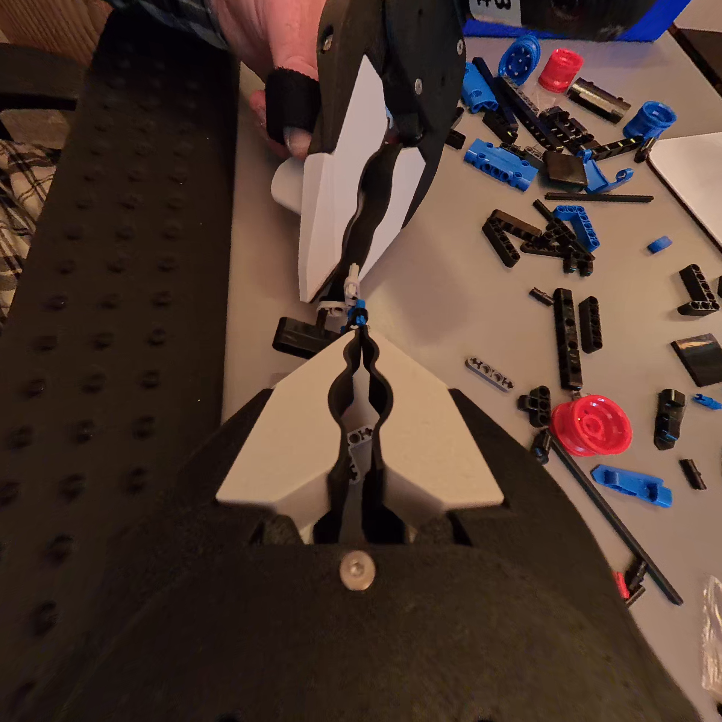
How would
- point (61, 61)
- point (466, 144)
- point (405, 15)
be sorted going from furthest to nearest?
point (61, 61) > point (466, 144) > point (405, 15)

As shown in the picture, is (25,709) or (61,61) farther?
(61,61)

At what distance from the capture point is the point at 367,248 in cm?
16.1

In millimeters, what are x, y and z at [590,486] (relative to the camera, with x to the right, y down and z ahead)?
(120, 66, 159)

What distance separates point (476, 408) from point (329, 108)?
127 mm

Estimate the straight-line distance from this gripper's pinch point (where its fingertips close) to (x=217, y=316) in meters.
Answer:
0.080

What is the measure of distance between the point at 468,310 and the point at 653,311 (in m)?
0.136

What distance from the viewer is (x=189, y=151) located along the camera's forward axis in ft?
0.634

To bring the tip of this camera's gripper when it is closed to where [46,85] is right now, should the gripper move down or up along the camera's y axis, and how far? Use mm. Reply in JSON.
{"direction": "up", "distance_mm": 296}

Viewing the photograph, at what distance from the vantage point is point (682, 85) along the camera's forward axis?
1.076 ft

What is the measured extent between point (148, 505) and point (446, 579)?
0.126m

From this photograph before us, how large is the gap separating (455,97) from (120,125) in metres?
0.208

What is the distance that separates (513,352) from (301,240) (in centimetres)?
14.1

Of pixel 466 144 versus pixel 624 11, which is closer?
pixel 624 11

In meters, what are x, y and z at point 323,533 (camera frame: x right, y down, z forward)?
(-0.017, 0.081, 0.143)

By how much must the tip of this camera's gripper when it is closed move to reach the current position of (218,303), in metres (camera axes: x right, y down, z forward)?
(-0.080, -0.017, 0.015)

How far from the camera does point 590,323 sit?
7.59 inches

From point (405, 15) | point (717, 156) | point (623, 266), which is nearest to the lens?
point (405, 15)

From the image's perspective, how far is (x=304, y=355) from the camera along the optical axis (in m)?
0.140

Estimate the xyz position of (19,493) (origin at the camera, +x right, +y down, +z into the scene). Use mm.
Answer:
(-134, 52, 119)

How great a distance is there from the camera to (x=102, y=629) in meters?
0.046

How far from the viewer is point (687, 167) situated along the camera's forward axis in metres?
0.269

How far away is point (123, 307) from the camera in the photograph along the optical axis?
0.495 ft

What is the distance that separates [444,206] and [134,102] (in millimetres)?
222

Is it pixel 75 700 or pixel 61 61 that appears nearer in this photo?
pixel 75 700

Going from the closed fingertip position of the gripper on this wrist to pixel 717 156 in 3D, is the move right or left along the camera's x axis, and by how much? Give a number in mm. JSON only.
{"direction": "right", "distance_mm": 329}

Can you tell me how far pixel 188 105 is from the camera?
0.208 meters
